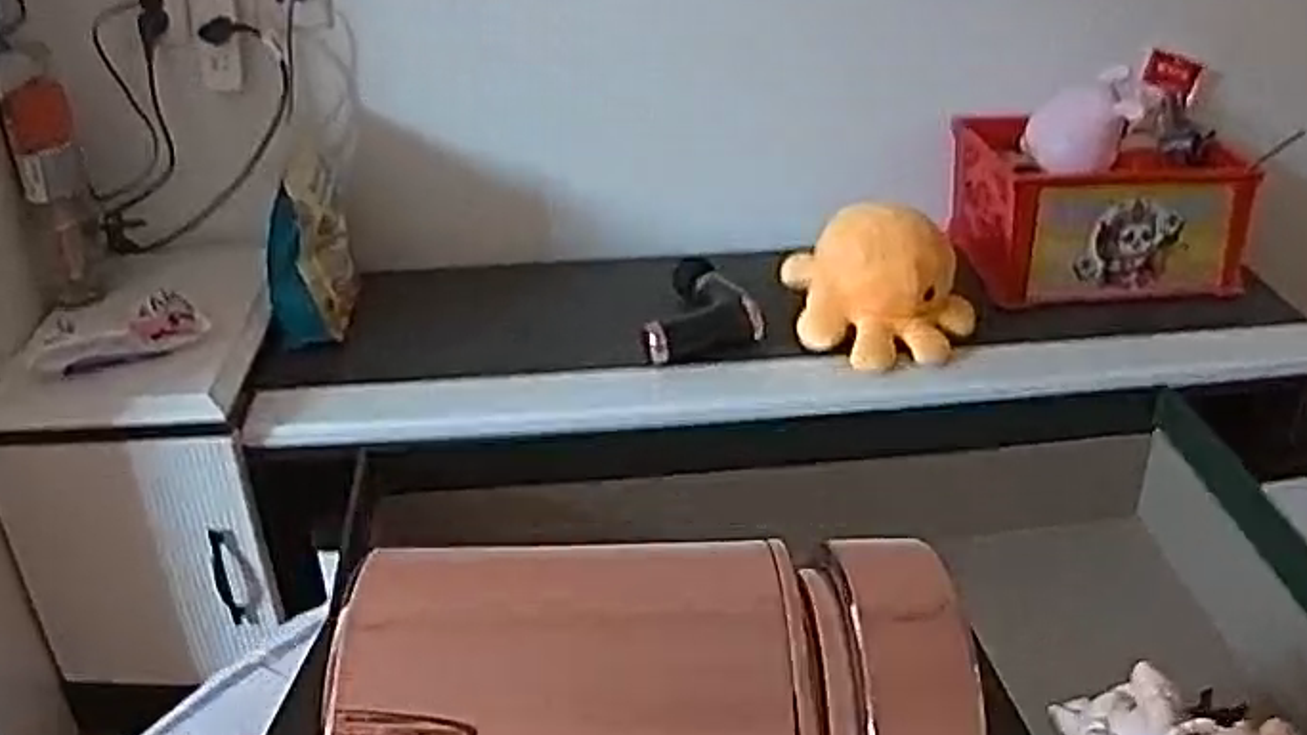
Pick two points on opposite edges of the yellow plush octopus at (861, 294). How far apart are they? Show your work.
True span ≈ 17.1 cm
Endpoints: (797, 312), (957, 268)
Apparent span = sqrt((957 - 797)^2 + (312 - 268)^2) = 166 px
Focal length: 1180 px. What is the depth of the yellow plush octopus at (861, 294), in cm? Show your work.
Distance = focal length * true span / apparent span = 1180 * 17.1 / 166 = 121.6 cm
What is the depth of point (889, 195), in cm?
141.3
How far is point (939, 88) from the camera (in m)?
1.358
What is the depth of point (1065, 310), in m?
1.241
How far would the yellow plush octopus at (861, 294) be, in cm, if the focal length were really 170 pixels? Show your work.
Distance = focal length * true span / apparent span = 170 * 17.1 / 166 = 17.5 cm
